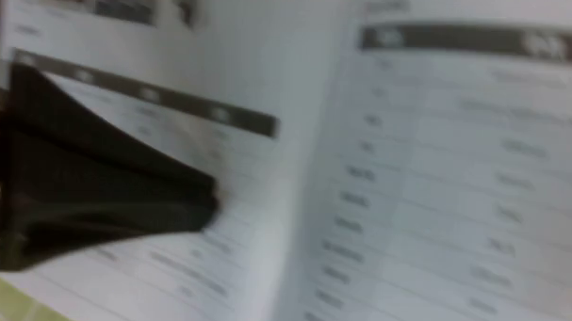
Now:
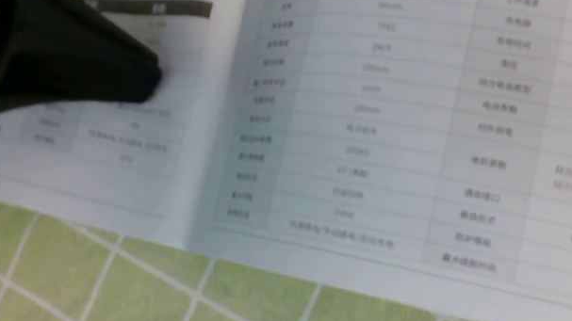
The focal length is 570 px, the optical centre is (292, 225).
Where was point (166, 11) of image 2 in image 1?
[226, 120]
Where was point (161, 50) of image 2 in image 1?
[221, 168]
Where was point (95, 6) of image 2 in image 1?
[156, 99]
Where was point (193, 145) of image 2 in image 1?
[254, 298]
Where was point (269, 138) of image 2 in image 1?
out of view
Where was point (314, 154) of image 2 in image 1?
out of view
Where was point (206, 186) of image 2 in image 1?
out of view
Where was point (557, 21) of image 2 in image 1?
out of view
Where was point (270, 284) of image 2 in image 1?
out of view
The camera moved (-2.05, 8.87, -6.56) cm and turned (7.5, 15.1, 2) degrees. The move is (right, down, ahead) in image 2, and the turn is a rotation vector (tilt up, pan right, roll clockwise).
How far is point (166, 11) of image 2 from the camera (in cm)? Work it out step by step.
Same point in image 1: (226, 120)
Lens distortion: small
Corrected for the turn = (226, 120) rotated by (-7.5, -15.1, -2) degrees = (65, 197)
Shift in y = 197 − 11 = 186 px
Pixels from centre = 197 − 225 = -28 px
Depth = (focal length × move down − pixels from centre × move ahead) / shift = (570 × 8.87 − (-28) × (-6.56)) / 186 = (5055.9 − 183.68) / 186 = 4872.22 / 186 = 26.2 cm
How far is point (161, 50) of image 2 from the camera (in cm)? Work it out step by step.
Same point in image 1: (221, 168)
Lens distortion: small
Corrected for the turn = (221, 168) rotated by (-7.5, -15.1, -2) degrees = (59, 247)
Shift in y = 247 − 50 = 197 px
Pixels from centre = 247 − 225 = 22 px
Depth = (focal length × move down − pixels from centre × move ahead) / shift = (570 × 8.87 − 22 × (-6.56)) / 197 = (5055.9 − (-144.32)) / 197 = 5200.22 / 197 = 26.4 cm
